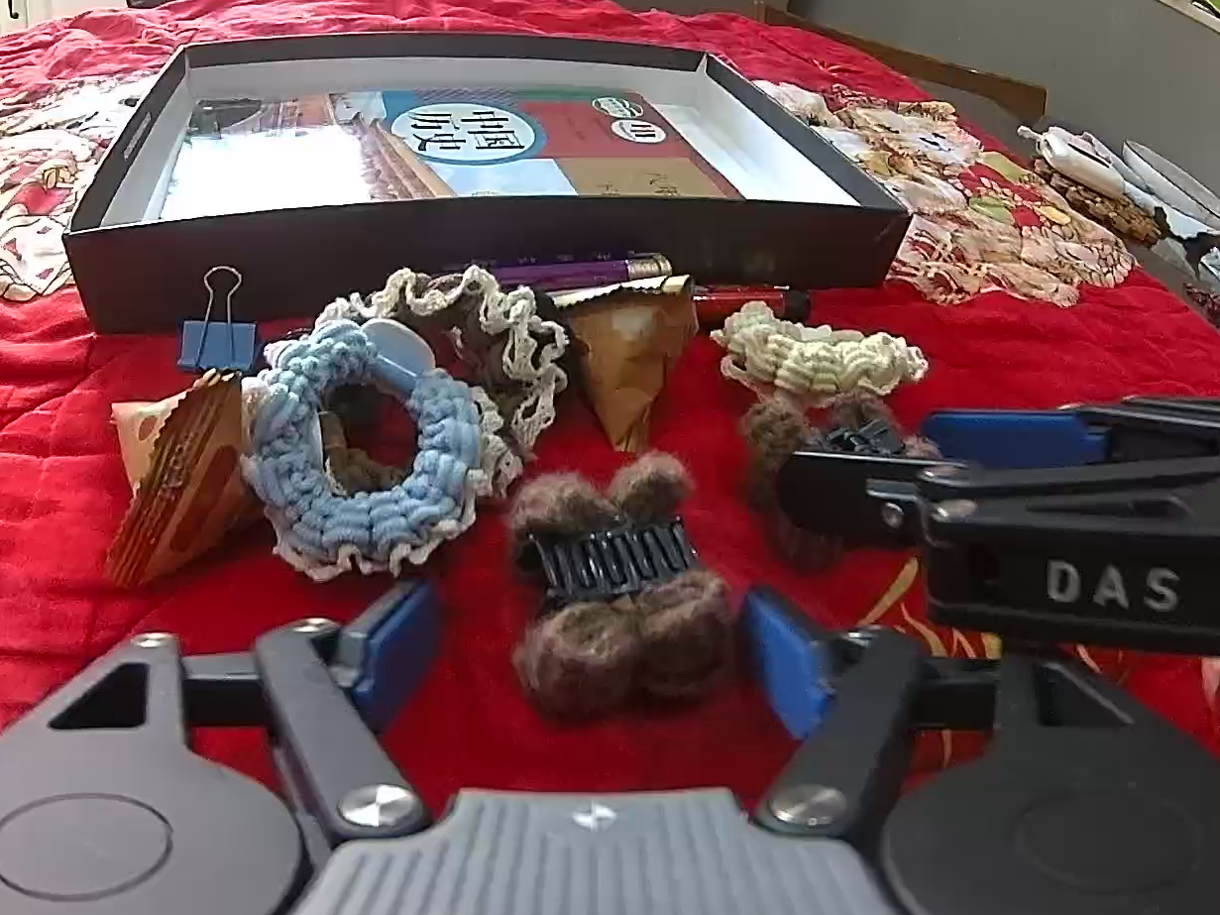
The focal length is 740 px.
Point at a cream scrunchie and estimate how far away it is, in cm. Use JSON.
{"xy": [816, 364], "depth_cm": 21.1}
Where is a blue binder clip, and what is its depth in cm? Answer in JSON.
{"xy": [210, 346], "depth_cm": 20.8}
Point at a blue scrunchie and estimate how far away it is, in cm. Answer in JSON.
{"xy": [320, 525], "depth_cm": 15.2}
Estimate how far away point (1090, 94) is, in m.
0.866
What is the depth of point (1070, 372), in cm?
29.2
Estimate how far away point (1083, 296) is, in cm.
36.0
